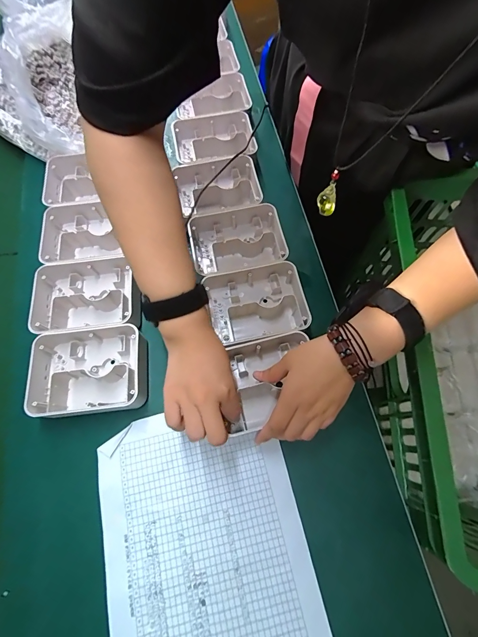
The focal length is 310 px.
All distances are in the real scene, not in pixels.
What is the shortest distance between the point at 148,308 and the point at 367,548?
34.9 centimetres

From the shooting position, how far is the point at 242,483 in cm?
35.2

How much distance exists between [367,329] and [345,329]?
0.020 metres

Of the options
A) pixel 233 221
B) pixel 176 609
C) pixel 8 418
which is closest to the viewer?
pixel 176 609

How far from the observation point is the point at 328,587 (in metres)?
0.319

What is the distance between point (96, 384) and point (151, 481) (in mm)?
136

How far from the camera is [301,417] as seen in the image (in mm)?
315

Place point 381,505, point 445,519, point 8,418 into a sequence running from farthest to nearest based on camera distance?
point 8,418, point 381,505, point 445,519

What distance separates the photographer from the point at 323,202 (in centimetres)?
28.7

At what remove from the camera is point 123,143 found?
252 millimetres

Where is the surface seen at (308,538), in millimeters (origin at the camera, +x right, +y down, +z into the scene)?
(76, 241, 336)

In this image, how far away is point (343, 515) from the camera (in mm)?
350

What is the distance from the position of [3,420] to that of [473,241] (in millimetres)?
687

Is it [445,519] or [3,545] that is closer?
[445,519]

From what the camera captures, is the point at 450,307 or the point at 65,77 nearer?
the point at 450,307

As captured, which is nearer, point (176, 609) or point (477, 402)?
point (176, 609)

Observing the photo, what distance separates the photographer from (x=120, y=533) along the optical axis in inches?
13.14

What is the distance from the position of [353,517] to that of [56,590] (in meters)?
0.333

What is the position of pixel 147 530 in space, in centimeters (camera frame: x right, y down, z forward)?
(-10.0, 23.2, 33.6)

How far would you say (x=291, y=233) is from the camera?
0.488 meters

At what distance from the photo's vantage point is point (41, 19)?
47.9 cm

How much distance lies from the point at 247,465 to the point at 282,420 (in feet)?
0.277

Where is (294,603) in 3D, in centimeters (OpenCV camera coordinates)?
(5.6, 28.8, 31.1)
